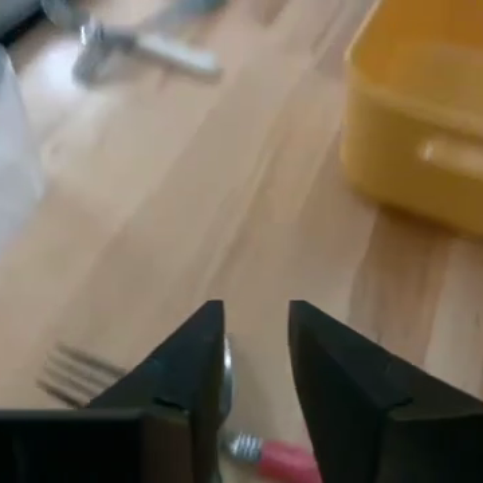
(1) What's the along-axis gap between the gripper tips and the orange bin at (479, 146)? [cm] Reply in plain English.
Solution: The along-axis distance from the fingertips to the orange bin at (479, 146) works out to 9.9 cm.
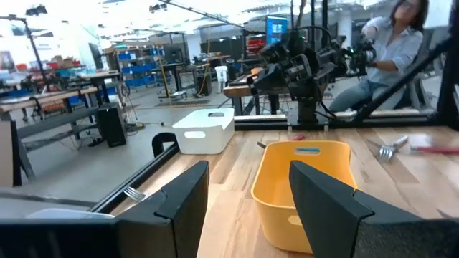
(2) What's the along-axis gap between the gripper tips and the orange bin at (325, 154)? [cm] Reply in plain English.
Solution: The along-axis distance from the fingertips to the orange bin at (325, 154) works out to 29.2 cm.
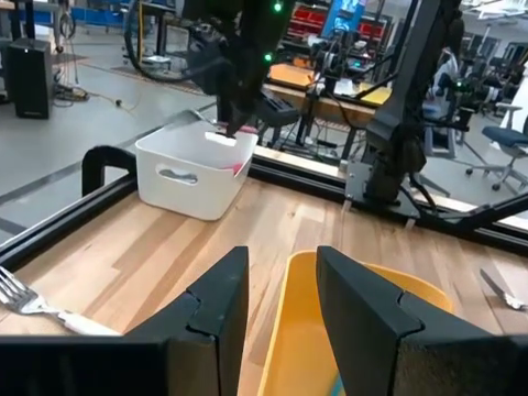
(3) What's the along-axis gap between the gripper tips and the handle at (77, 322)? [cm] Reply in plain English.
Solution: The along-axis distance from the fingertips to the handle at (77, 322) works out to 14.9 cm.
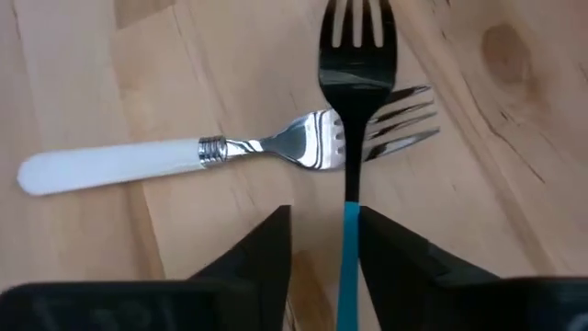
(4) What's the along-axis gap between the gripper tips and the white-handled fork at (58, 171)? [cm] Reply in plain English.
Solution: The along-axis distance from the fingertips to the white-handled fork at (58, 171) works out to 2.5 cm.
